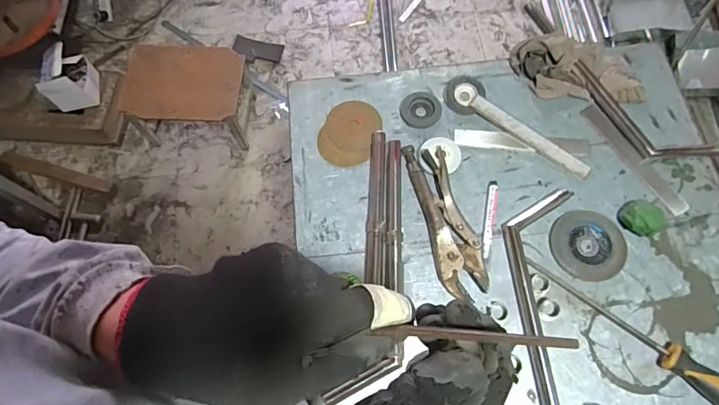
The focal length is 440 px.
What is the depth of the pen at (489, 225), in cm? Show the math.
Edges: (494, 180), (484, 260)
Actual size across the view: about 10.9 cm
Size in the image = sqrt((494 - 484)^2 + (260 - 180)^2) = 81 px
Distance = focal length * actual size / size in the image = 440 * 10.9 / 81 = 59.2 cm
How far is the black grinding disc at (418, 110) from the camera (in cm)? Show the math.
Edges: (399, 109), (442, 109)
Actual size across the view: about 6.4 cm
Size in the image = 442 - 399 = 43 px
Distance = focal length * actual size / size in the image = 440 * 6.4 / 43 = 65.5 cm
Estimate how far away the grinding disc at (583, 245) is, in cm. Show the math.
Edges: (549, 246), (627, 246)
Actual size across the view: about 10.3 cm
Size in the image = 627 - 549 = 78 px
Distance = focal length * actual size / size in the image = 440 * 10.3 / 78 = 58.1 cm
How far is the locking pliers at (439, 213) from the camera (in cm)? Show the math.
Edges: (427, 149), (471, 301)
Actual size across the view: about 21.2 cm
Size in the image = sqrt((471 - 427)^2 + (301 - 149)^2) = 158 px
Distance = focal length * actual size / size in the image = 440 * 21.2 / 158 = 59.0 cm
